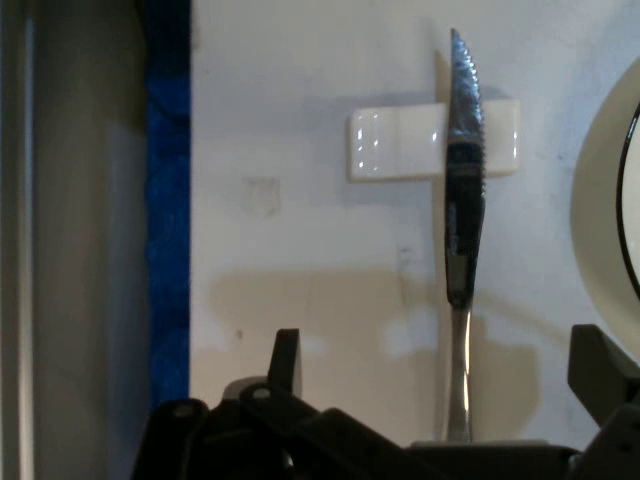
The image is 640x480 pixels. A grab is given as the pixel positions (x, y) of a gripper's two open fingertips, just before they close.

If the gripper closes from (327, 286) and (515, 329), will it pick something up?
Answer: No

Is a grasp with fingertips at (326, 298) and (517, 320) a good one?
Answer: No

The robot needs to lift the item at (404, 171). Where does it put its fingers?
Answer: [[337, 175], [535, 176]]

